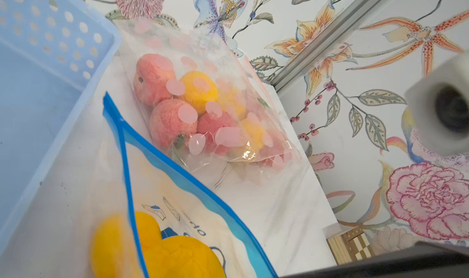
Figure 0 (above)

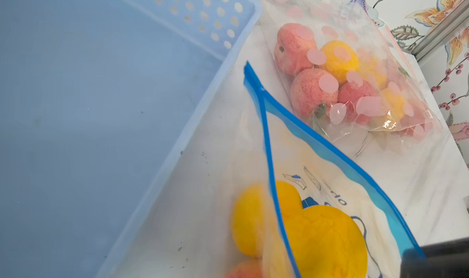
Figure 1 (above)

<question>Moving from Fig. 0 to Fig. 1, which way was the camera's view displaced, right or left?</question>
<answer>left</answer>
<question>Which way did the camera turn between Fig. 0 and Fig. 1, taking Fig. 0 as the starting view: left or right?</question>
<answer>left</answer>
